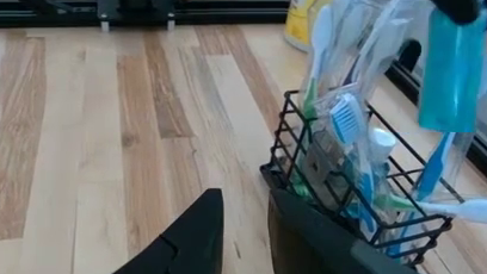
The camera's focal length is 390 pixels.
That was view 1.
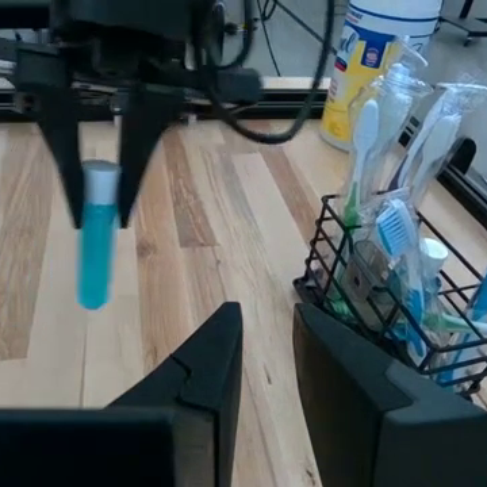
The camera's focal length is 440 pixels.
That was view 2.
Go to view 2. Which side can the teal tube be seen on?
Left

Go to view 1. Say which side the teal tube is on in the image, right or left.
Right

